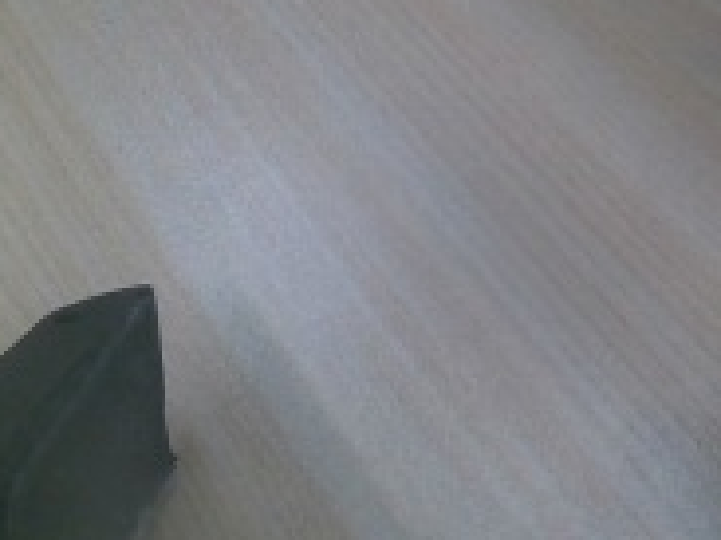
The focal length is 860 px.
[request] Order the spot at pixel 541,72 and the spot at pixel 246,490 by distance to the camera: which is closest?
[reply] The spot at pixel 246,490.
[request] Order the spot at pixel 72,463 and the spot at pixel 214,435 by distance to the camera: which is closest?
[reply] The spot at pixel 72,463.
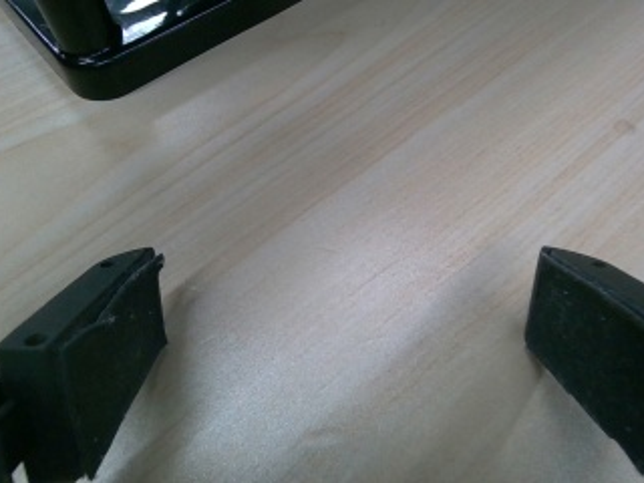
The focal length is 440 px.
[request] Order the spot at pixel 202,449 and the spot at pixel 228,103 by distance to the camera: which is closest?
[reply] The spot at pixel 202,449.
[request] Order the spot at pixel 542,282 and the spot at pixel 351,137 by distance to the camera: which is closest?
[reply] The spot at pixel 542,282.
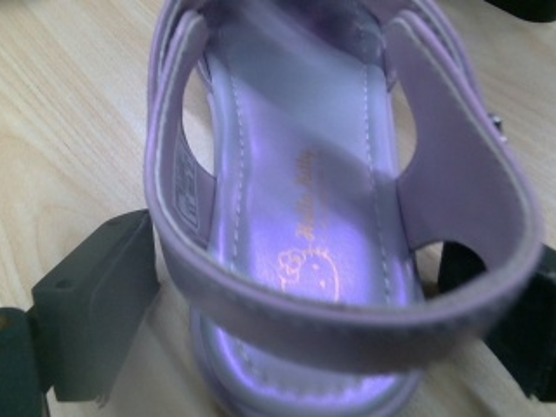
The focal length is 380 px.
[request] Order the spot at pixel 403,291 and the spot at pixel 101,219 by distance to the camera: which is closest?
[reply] The spot at pixel 403,291.
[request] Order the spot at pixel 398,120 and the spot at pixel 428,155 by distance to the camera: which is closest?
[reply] The spot at pixel 428,155.
